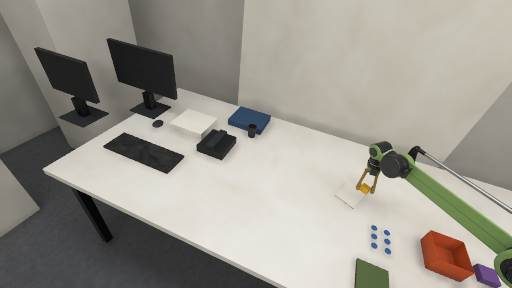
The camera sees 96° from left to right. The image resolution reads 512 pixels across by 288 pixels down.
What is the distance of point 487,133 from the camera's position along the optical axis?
6.385ft

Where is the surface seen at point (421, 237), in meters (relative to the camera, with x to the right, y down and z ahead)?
(0.820, 0.463, 1.142)

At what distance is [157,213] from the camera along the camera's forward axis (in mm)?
1086

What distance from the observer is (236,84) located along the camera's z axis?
2611mm

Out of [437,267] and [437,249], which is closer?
[437,267]

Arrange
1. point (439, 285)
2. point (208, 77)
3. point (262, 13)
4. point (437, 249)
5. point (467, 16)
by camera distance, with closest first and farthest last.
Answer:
point (439, 285), point (437, 249), point (467, 16), point (262, 13), point (208, 77)

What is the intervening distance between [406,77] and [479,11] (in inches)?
16.27

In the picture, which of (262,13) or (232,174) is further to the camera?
(262,13)

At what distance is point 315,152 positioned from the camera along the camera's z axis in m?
1.57

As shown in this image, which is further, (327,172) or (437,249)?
(327,172)

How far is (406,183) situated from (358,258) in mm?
694

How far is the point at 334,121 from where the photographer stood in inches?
69.37

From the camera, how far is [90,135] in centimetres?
208.7

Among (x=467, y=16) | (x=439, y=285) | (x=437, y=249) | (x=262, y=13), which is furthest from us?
(x=262, y=13)

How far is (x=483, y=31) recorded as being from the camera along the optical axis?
1.18m

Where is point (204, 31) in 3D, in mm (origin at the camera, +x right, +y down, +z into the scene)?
(-536, -1171, 2401)

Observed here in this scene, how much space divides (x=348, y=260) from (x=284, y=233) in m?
0.29

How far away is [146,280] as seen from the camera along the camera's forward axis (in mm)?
1519

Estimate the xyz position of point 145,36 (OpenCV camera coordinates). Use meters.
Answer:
(-1.302, -1.267, 2.717)

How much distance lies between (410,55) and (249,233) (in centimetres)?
135.0

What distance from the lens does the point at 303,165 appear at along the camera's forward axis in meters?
1.45

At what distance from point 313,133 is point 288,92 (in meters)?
0.37

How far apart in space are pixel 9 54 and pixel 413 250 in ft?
10.92
